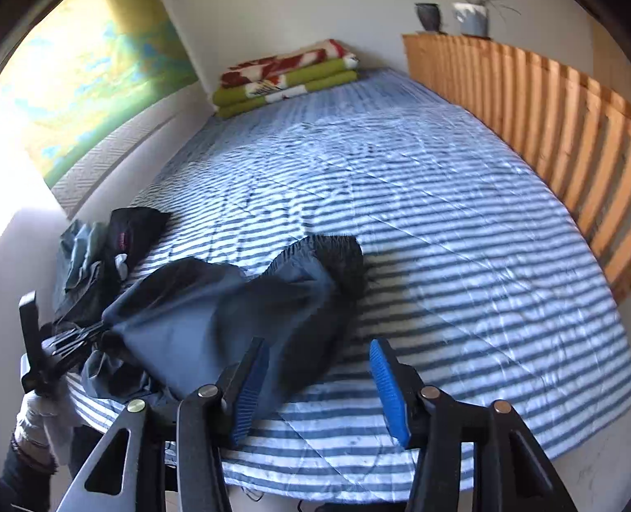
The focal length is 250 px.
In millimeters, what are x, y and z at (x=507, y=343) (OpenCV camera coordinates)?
(225, 96, 223)

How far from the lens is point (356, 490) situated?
6.66 inches

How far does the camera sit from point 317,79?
120.0 cm

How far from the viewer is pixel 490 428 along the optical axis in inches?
1.93

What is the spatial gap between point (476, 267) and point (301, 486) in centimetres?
34.6

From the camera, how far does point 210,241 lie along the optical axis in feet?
1.660

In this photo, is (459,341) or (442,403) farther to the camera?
(459,341)

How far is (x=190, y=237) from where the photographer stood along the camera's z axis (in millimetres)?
548

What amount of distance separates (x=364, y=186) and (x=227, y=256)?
289 millimetres

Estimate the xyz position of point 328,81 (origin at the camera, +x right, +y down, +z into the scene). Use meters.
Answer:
(0.066, -0.988, 1.187)

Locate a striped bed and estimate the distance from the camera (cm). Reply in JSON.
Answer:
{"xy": [441, 248], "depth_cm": 33.6}

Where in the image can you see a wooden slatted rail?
[543,129]

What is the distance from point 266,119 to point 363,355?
3.623 feet

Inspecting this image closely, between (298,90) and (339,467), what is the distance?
5.174 ft

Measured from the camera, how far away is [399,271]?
0.332 m

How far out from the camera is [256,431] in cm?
24.0

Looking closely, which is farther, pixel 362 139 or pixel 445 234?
pixel 362 139

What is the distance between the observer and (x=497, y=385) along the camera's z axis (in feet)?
0.649

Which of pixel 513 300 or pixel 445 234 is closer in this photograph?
pixel 513 300
